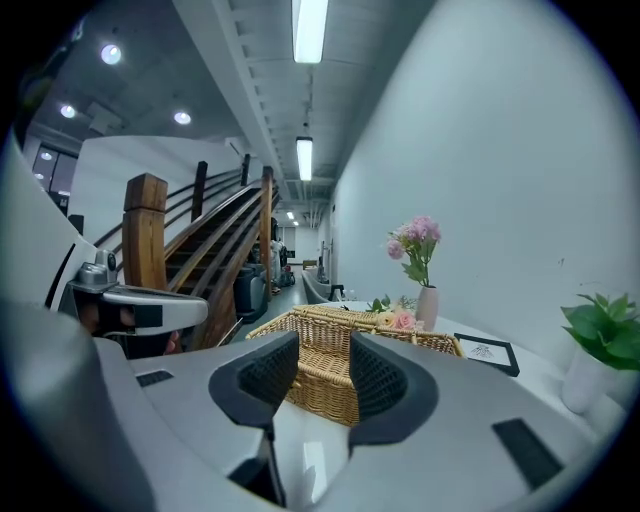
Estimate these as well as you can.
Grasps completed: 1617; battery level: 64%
### In this picture, how far from the camera is the spot located at (x=330, y=376)?
The spot located at (x=330, y=376) sits about 0.5 ft away.

### Let me check the distance from the spot at (x=353, y=282) to the spot located at (x=330, y=376).
Somewhere around 5.4 ft.

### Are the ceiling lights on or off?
They are on.

### How distant is the spot at (x=239, y=297) from the spot at (x=386, y=255)?
Somewhere around 5.6 ft.

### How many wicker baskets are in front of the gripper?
There is one wicker basket.

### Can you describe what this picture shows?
A gripper with dark textured fingers is in front of a woven basket on a white surface, with flowers and a potted plant by a pale wall and a wooden staircase to the left.

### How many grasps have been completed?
1617 grasps

